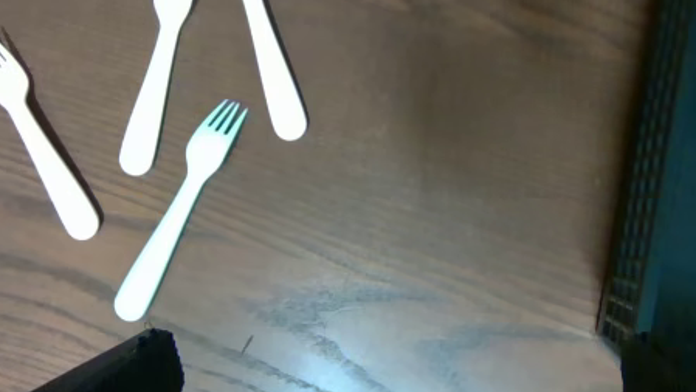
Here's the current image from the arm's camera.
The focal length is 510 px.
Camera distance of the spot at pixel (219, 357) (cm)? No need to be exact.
34
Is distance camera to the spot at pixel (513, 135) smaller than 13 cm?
No.
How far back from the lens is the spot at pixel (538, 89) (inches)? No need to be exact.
13
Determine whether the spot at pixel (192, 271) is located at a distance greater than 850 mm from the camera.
No.
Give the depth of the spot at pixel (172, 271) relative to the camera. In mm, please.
346
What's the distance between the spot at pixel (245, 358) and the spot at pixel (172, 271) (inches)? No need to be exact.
3
